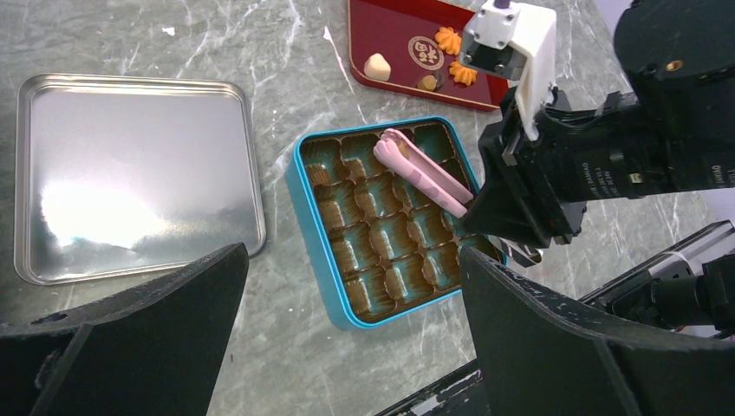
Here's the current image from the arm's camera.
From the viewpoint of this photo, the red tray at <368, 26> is 50 cm away.
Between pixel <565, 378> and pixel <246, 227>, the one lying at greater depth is pixel <246, 227>.
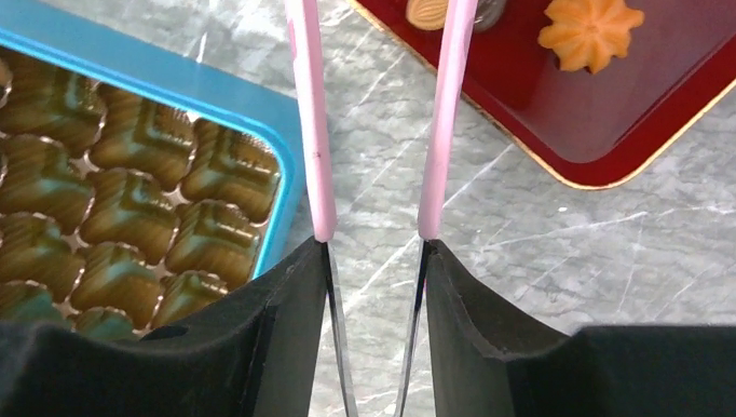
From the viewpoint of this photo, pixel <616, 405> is 3 cm away.
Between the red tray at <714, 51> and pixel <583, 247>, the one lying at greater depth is pixel <583, 247>.
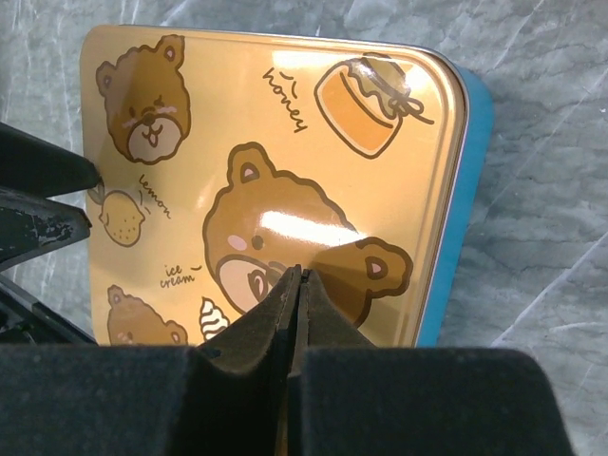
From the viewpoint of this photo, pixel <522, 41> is 16 cm away.
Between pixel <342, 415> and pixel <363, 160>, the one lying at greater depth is pixel <363, 160>.
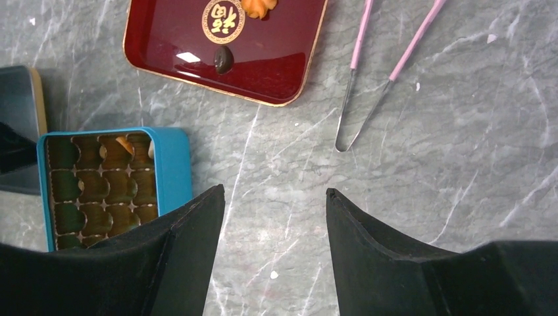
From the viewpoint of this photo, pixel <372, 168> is 30 cm away.
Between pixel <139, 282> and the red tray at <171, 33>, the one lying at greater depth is the red tray at <171, 33>.
